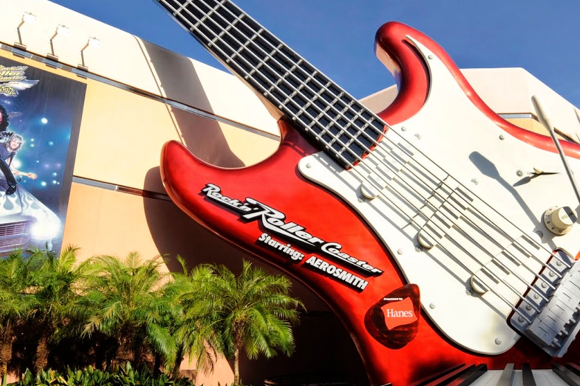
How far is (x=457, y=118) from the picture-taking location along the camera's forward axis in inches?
576

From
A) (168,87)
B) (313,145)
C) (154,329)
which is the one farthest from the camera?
(168,87)

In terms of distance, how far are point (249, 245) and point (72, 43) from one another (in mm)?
8745

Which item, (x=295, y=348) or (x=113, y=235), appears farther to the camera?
(x=295, y=348)

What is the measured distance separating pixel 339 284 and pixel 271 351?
2232 mm

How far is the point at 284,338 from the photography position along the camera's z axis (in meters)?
13.1

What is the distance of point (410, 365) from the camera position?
12375mm

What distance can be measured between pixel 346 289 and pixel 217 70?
35.2 feet

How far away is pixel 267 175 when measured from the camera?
14.0 m

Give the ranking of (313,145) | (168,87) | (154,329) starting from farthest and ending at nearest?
(168,87) > (313,145) > (154,329)

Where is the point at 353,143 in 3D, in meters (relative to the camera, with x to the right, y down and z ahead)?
(1.67, -1.31, 14.40)

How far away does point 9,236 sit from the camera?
14.3 meters

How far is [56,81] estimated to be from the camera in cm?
1625

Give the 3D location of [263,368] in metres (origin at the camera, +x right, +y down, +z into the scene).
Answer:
(-0.80, 5.52, 18.07)

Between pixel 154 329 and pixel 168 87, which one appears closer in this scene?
pixel 154 329

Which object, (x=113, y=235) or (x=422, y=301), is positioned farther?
(x=113, y=235)

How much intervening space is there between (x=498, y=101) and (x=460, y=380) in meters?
13.9

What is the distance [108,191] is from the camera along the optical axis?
16483 millimetres

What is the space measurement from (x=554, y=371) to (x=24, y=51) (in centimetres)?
1574

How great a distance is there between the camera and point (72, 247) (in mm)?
14940

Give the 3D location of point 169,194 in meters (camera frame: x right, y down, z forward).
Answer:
(-3.01, 0.03, 14.33)

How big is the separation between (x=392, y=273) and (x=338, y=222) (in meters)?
1.74

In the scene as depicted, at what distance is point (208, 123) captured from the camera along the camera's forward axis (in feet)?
63.4
